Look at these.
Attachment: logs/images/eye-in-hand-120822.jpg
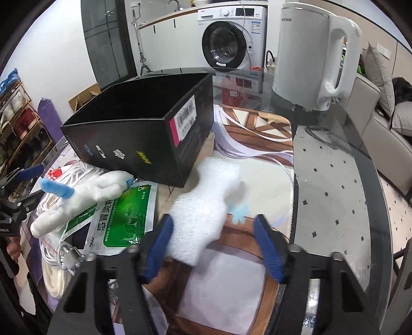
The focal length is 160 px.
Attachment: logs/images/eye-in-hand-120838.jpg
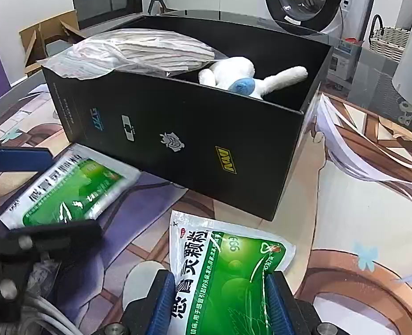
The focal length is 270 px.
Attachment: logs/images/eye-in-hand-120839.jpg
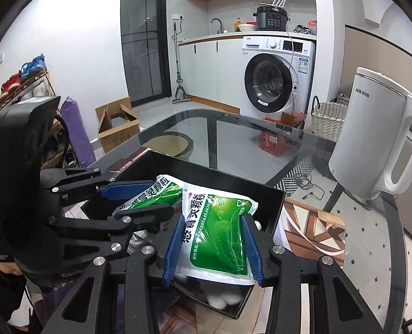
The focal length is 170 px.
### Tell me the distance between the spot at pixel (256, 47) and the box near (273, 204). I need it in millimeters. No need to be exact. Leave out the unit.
1379

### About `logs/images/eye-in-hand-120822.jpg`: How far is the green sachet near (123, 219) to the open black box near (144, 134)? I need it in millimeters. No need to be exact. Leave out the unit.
75

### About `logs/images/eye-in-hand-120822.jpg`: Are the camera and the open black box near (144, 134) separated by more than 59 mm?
Yes.

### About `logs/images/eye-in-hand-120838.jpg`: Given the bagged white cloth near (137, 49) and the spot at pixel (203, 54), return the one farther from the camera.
spot at pixel (203, 54)

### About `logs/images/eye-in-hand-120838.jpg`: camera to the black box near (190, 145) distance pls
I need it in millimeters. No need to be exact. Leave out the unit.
143

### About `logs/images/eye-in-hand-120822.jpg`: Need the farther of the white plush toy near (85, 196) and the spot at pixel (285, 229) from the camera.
spot at pixel (285, 229)

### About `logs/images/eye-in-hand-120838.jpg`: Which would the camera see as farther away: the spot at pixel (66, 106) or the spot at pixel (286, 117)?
spot at pixel (66, 106)

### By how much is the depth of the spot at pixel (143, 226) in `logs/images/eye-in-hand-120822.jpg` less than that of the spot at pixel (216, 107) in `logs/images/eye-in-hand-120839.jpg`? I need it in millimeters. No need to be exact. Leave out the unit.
1796

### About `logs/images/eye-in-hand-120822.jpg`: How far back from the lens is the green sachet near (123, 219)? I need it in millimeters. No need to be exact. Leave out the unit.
119

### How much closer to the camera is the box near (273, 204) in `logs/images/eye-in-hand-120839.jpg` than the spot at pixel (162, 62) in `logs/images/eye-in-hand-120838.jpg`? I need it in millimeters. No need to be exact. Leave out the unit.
24

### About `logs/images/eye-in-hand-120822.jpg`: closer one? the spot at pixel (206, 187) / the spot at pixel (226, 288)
spot at pixel (226, 288)

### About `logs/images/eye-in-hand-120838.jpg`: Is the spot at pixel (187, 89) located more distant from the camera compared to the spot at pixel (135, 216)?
No.

